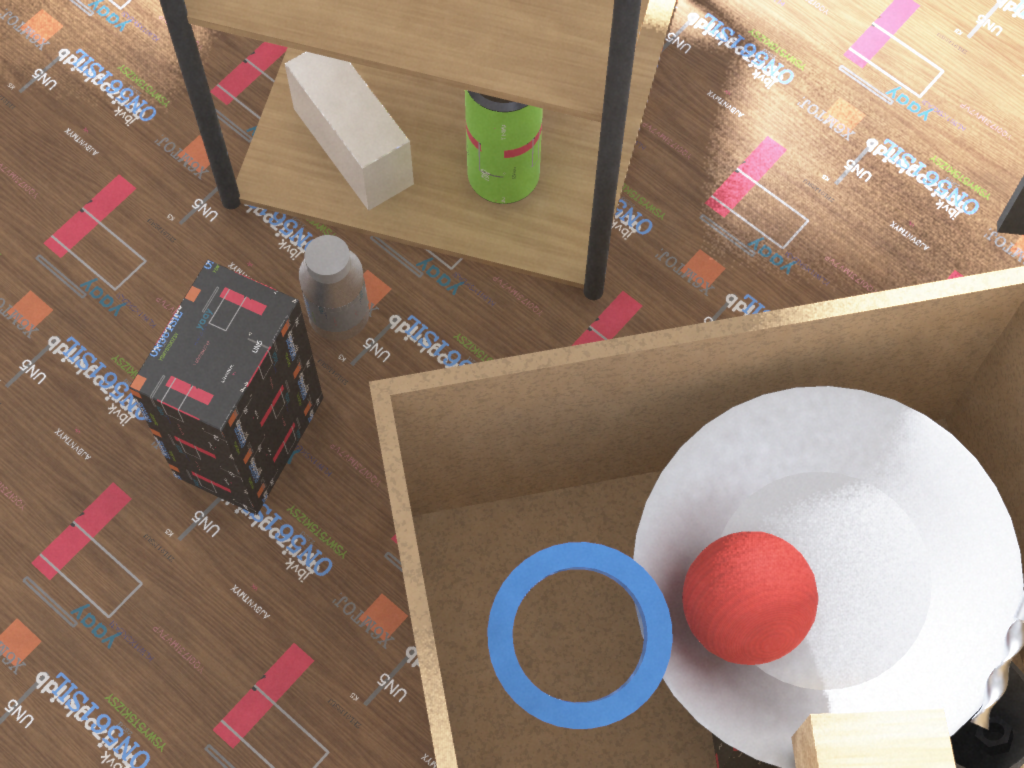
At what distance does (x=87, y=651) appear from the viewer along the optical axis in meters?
1.12

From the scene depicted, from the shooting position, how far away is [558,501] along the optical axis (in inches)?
45.59

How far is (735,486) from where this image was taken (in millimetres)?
1012

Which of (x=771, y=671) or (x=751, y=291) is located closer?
(x=771, y=671)

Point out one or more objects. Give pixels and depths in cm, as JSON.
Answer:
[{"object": "box", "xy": [230, 386], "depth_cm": 101.8}]

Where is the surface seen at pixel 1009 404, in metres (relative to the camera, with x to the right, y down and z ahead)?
(0.310, 0.013, 1.059)

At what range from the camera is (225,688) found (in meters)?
1.11

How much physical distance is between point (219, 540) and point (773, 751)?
0.41 m

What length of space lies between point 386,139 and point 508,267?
127 millimetres

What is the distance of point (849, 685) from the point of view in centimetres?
98.9

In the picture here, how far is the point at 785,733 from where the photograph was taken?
973 mm

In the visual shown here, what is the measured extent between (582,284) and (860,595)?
0.33 m

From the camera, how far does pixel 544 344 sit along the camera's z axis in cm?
120.7

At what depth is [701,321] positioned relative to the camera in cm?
121.4

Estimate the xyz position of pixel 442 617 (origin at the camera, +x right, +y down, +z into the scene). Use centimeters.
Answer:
(-4.6, 15.5, 112.6)

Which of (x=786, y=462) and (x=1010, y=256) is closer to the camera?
(x=786, y=462)

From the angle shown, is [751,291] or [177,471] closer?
[177,471]

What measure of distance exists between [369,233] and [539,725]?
1.241 ft
